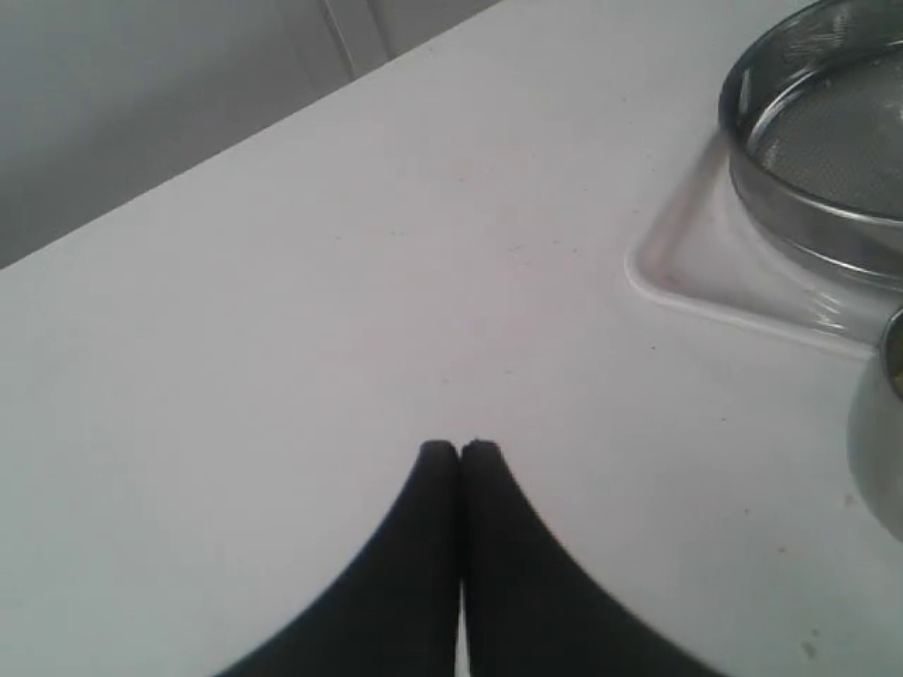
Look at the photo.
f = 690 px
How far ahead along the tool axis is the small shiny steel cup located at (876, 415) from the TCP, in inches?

About 3.1 in.

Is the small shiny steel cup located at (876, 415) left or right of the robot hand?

Right.

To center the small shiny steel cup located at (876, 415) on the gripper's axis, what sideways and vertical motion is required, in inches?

4.8 in to the right and 1.2 in down.

